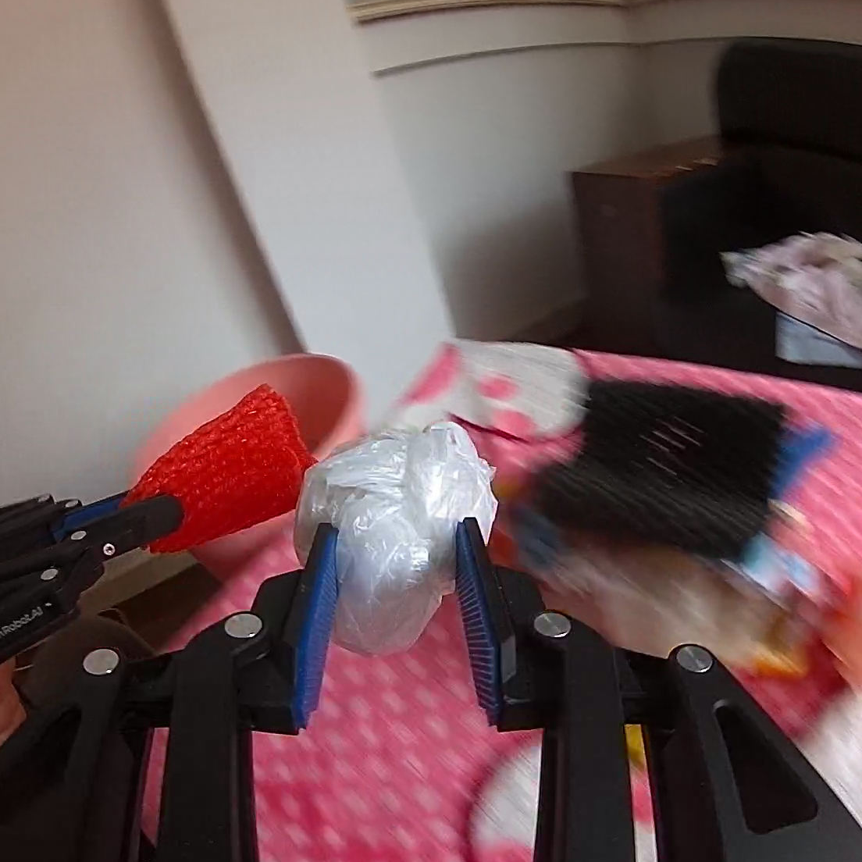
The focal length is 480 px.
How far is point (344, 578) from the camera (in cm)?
11.3
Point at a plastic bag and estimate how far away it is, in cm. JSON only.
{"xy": [395, 494], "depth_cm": 11.9}
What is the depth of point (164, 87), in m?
0.62
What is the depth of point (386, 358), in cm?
90.9
